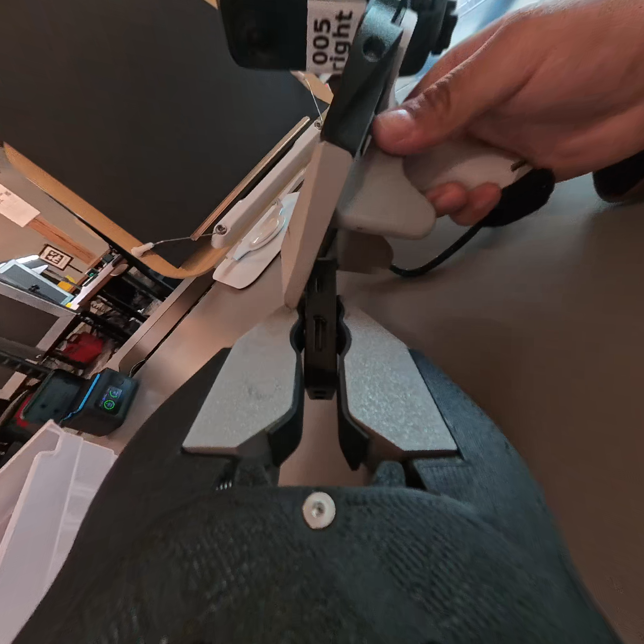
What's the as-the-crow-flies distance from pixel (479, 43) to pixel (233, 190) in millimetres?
260
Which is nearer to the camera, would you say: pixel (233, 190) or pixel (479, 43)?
pixel (479, 43)
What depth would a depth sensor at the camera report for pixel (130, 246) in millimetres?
286
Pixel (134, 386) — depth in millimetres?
397
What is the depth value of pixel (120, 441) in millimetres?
339
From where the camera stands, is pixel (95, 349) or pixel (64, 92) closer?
pixel (64, 92)
